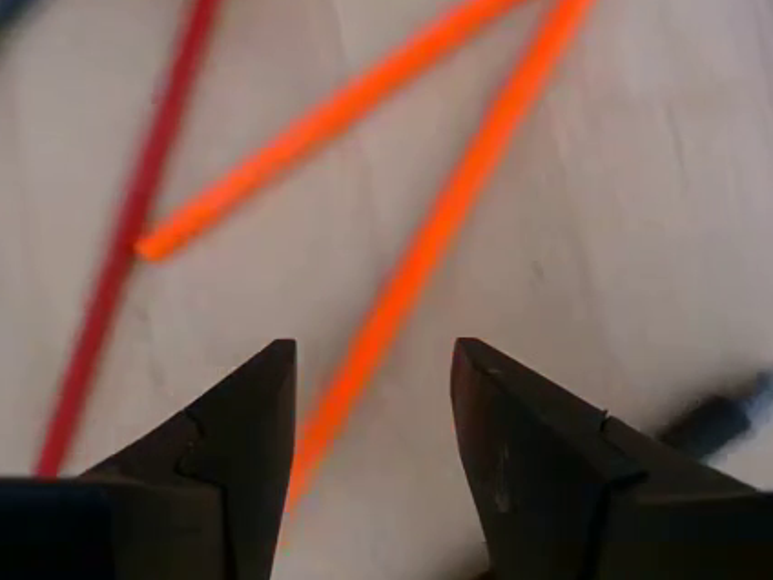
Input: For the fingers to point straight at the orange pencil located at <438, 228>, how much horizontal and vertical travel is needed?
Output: Before approaching the orange pencil located at <438, 228>, the arm must first move 0.7 inches right and 0.5 inches up.
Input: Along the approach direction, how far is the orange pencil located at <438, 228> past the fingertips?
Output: Along the gripper's pointing direction, the orange pencil located at <438, 228> lies ahead of the fingertips by 1.8 inches.
